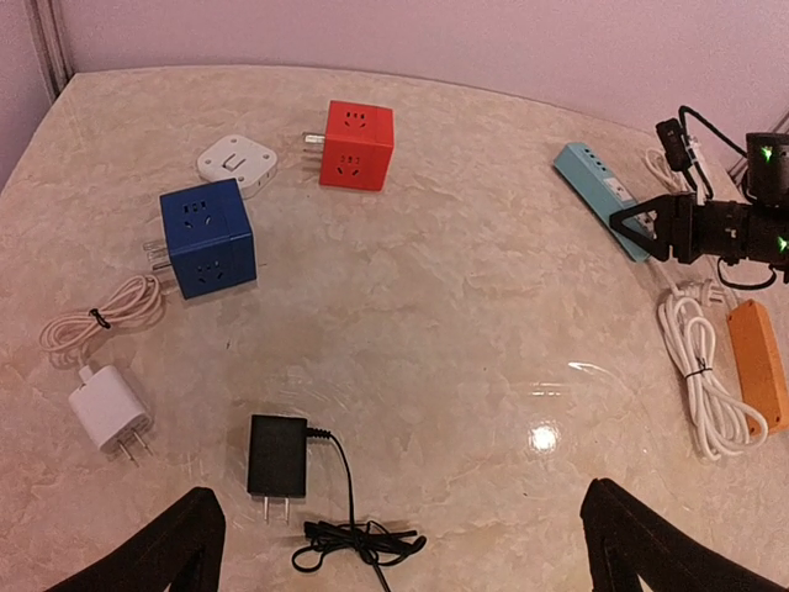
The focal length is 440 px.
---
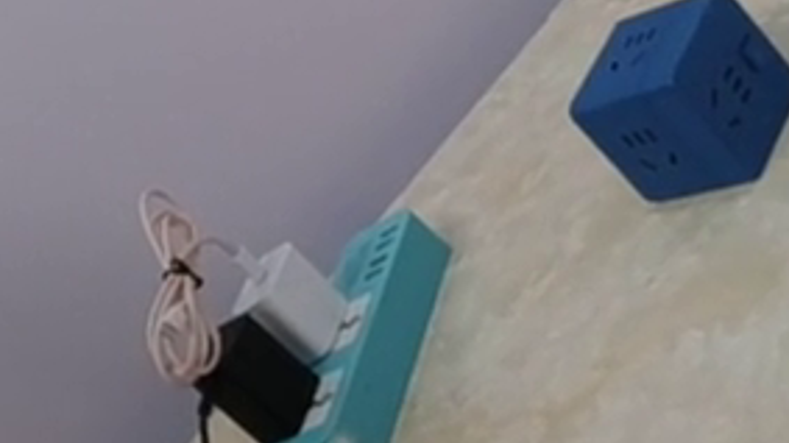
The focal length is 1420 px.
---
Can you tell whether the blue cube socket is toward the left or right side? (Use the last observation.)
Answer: Right.
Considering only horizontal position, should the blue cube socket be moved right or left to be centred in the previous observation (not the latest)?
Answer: Right.
